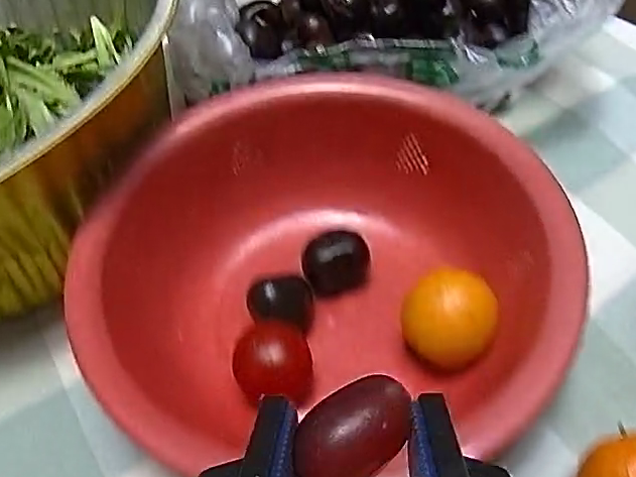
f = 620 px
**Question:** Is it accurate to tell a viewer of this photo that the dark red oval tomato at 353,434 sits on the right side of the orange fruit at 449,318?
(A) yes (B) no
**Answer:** B

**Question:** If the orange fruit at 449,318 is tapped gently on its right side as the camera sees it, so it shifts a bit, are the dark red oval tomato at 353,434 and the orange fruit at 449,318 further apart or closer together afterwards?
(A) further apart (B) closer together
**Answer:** B

